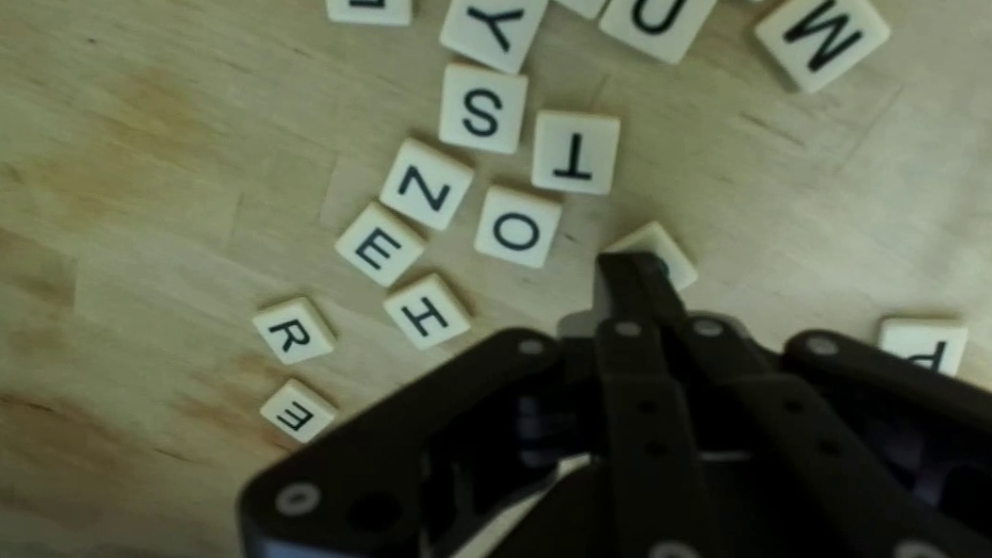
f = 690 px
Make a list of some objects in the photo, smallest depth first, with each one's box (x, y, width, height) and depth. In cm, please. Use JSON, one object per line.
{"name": "white letter tile", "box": [439, 64, 89, 90], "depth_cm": 15.6}
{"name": "white letter tile", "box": [531, 111, 89, 84], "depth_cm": 15.8}
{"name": "white letter tile", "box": [380, 139, 94, 91], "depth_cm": 16.8}
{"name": "white letter tile", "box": [475, 186, 87, 83], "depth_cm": 17.1}
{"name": "white letter tile", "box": [335, 203, 91, 84], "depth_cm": 18.0}
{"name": "white letter tile", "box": [384, 274, 87, 76], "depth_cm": 18.8}
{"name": "white letter tile", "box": [252, 298, 83, 67], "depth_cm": 20.0}
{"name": "white letter tile", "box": [261, 380, 76, 63], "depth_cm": 21.7}

